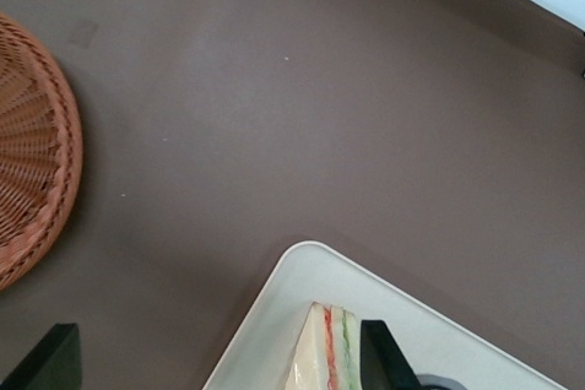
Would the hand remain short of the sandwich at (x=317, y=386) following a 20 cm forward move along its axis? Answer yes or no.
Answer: yes
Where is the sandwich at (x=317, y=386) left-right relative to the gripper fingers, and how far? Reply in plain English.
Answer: Around 7.4 cm to the right.
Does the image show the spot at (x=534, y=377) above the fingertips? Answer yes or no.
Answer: No.
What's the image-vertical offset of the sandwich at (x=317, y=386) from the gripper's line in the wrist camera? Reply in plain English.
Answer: Go 20.9 cm down.
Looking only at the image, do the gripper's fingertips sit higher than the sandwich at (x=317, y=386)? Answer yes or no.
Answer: Yes.
